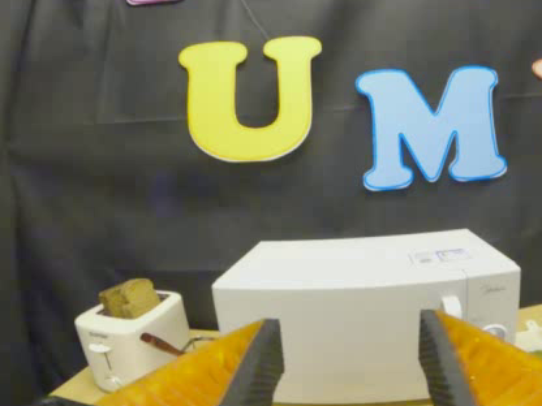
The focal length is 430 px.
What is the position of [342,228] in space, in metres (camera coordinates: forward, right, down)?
(0.954, 0.162, 0.069)

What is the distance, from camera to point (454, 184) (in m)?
0.919

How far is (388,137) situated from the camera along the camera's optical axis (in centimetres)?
92.3

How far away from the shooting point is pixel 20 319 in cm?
92.8

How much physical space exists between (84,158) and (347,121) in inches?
25.80

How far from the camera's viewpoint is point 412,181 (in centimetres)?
93.1

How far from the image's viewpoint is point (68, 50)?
96.2 centimetres

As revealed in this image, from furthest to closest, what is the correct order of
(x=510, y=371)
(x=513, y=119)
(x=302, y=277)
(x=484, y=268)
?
(x=513, y=119) > (x=302, y=277) > (x=484, y=268) > (x=510, y=371)

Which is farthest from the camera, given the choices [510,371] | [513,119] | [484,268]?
[513,119]

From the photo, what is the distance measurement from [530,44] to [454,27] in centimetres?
23.0

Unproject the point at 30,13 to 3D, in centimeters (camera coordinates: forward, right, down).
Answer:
(95.3, -73.6, -56.7)

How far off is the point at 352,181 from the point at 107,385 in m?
0.716

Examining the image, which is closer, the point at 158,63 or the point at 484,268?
the point at 484,268

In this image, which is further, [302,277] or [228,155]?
[228,155]

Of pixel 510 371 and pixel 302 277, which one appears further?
pixel 302 277

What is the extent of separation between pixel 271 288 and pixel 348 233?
43.4cm

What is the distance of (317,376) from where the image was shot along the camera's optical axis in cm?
58.4

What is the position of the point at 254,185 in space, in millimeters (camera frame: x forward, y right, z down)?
(961, -38, -45)

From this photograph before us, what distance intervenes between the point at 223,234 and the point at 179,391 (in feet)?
2.858

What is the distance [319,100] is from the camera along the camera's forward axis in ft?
3.092

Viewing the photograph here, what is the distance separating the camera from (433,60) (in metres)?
0.909

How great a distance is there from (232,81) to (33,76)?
0.566 metres

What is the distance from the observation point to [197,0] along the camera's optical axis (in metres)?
0.973
